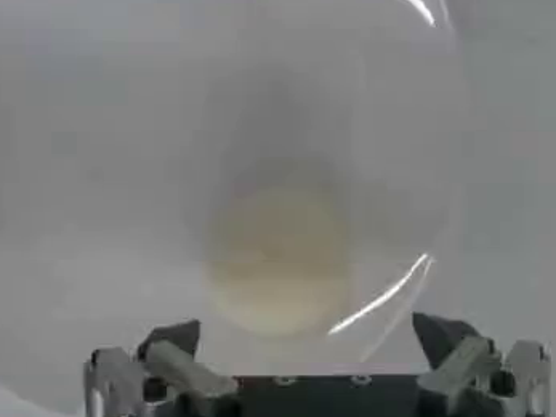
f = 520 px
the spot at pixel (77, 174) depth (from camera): 25.9 centimetres
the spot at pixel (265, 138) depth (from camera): 28.8 centimetres
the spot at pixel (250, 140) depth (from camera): 28.6 centimetres
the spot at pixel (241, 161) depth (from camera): 28.5 centimetres
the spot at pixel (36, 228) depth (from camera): 25.4 centimetres
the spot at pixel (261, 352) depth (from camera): 29.4 centimetres
